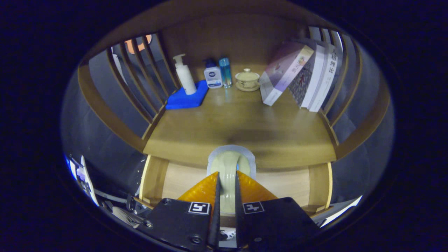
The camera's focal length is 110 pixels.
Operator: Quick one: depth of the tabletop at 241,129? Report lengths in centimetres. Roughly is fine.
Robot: 27
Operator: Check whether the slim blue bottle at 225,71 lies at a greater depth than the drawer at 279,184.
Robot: yes
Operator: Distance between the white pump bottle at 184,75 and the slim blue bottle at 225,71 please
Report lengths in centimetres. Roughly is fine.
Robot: 14
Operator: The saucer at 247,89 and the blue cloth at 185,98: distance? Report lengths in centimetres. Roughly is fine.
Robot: 21
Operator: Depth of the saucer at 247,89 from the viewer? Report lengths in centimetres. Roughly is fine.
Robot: 35
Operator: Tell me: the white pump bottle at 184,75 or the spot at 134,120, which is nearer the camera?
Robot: spot at 134,120
